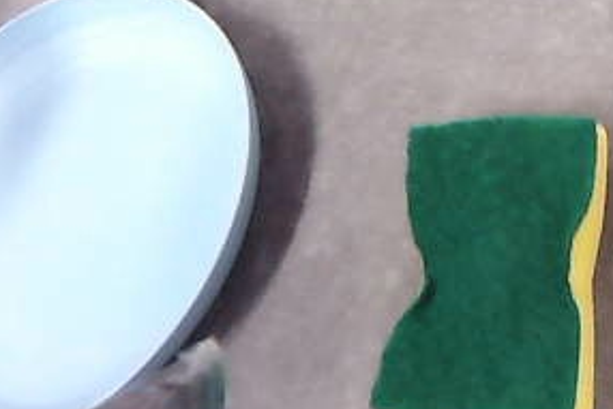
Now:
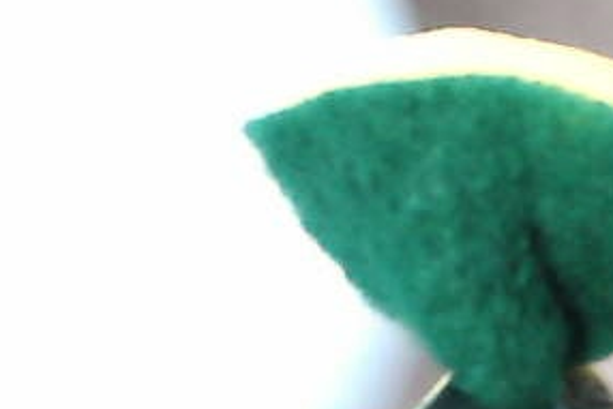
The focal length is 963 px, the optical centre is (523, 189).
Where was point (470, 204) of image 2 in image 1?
moved
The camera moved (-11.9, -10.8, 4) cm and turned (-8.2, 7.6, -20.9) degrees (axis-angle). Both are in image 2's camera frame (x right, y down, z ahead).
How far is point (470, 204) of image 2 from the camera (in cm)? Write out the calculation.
Same point in image 1: it moved, so can't triangulate
Estimated depth ≈ 10.2 cm
